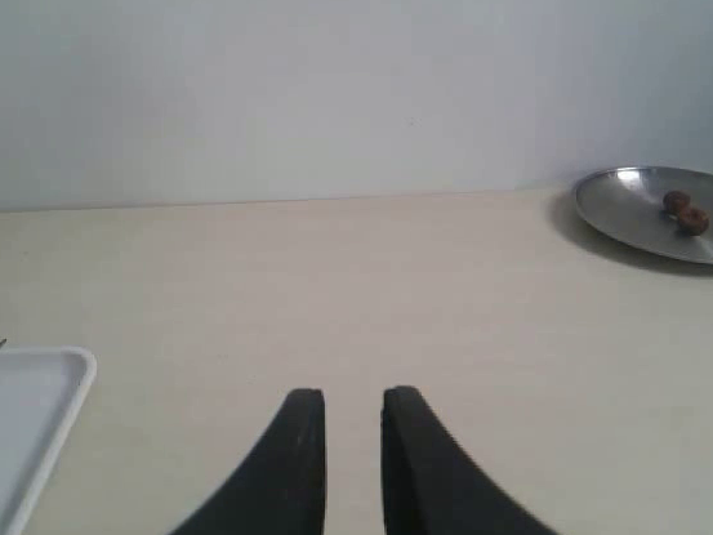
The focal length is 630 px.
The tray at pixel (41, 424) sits 38.1 cm from the camera.
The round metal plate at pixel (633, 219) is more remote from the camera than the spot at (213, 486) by 31.3 cm.
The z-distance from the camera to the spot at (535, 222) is 63.2 cm.
